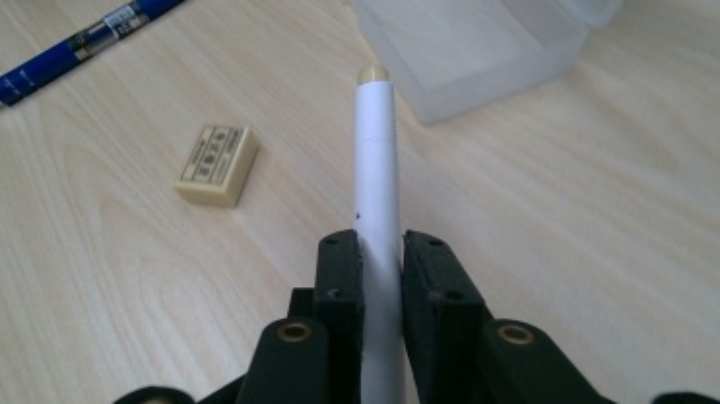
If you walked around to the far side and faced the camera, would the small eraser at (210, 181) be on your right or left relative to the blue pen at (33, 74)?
left
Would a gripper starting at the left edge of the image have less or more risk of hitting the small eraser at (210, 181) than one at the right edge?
more
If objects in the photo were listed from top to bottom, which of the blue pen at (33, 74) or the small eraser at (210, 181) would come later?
the small eraser
